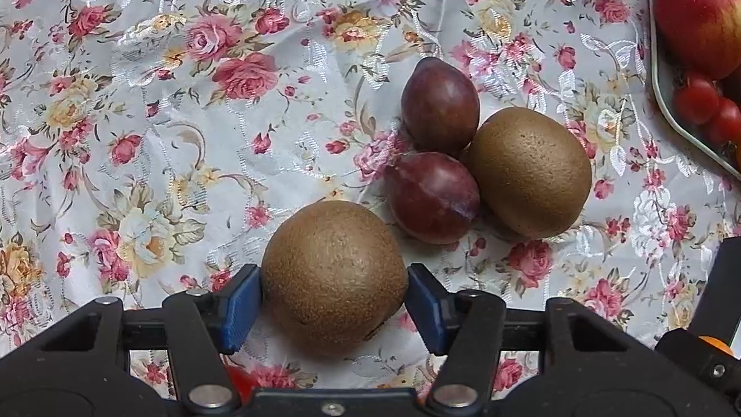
The range from the camera to the brown kiwi seen at <332, 269> is 4.9 in.
Measured across, the brown kiwi seen at <332, 269> comes to 1.9 in.
